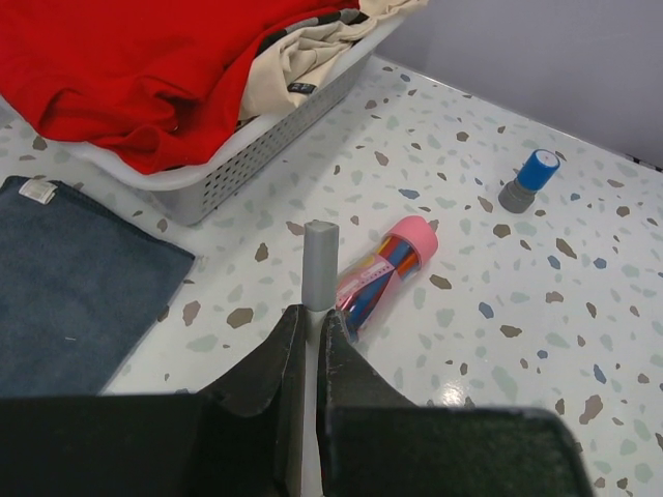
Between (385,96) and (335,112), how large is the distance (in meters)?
0.07

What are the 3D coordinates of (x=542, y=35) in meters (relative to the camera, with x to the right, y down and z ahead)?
(0.251, -0.266, 0.491)

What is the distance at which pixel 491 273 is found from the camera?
37.2 cm

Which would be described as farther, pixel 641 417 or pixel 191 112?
pixel 641 417

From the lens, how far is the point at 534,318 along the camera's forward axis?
353mm

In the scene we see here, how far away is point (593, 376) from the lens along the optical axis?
1.085 ft

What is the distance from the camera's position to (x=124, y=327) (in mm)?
287

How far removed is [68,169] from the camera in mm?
366

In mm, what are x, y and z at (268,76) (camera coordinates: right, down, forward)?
(-46, -115, 264)

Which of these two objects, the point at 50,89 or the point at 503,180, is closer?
the point at 50,89

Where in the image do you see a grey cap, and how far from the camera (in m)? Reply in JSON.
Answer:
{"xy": [319, 264], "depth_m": 0.136}

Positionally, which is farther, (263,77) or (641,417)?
(641,417)

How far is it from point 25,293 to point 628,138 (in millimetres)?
683

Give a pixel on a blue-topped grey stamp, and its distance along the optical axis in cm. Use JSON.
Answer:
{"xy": [530, 179], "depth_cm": 38.6}

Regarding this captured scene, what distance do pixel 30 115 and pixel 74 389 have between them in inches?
6.79

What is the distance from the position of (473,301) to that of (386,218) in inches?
4.35

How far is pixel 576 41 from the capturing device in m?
0.48

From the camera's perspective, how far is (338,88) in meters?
0.42

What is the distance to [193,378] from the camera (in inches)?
11.21
